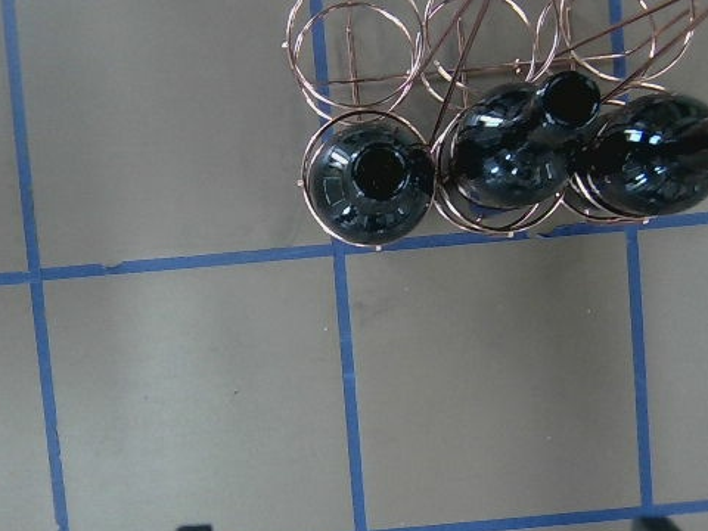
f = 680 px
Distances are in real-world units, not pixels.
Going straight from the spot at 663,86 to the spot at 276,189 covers 31.9 cm.
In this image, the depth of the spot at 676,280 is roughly 54.5 cm.
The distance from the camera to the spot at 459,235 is 54.6 cm.
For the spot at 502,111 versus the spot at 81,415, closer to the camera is the spot at 502,111.
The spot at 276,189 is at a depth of 54.9 cm.
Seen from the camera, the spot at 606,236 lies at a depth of 54.5 cm.
